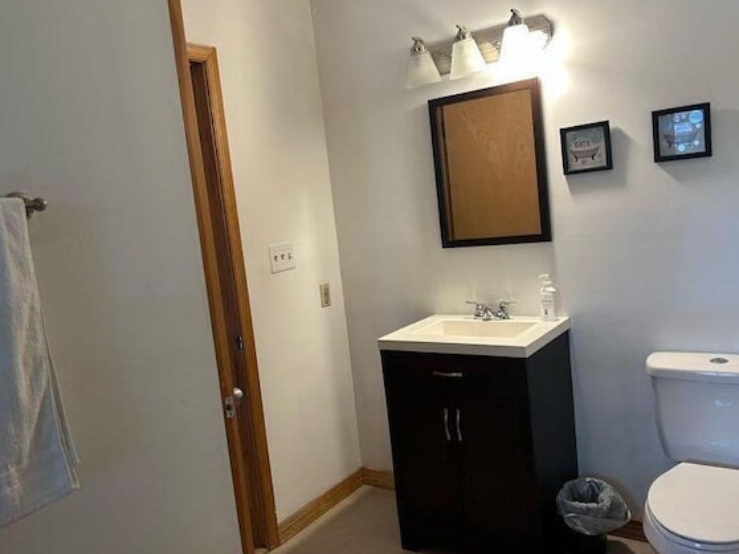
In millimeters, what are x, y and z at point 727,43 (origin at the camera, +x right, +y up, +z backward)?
(1178, 768, -2040)

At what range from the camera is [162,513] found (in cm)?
129

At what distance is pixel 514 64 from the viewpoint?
7.75 feet

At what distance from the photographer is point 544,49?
7.75 ft

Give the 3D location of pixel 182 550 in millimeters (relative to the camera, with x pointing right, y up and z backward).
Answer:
(-406, -592, -1327)

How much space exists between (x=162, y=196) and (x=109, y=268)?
20 centimetres

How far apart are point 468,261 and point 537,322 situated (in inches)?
16.3

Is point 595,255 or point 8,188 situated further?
point 595,255

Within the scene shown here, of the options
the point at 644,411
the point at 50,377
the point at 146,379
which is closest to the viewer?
the point at 50,377

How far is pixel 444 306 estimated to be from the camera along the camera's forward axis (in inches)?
110

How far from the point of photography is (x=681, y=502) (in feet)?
5.85

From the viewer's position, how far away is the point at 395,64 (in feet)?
8.99

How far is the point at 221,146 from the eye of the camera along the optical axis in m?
2.44

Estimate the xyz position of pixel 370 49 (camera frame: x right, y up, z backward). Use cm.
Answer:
(0, 102, -280)

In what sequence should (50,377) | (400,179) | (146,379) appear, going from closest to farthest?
1. (50,377)
2. (146,379)
3. (400,179)

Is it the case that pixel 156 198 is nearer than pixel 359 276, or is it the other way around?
pixel 156 198

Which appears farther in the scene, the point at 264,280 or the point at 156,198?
the point at 264,280

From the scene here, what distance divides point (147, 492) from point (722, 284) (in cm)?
194

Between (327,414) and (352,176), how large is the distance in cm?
114

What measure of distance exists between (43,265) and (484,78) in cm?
192

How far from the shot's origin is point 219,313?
1.46 m

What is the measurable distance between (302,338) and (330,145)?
937 mm

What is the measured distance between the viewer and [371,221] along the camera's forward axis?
293 centimetres
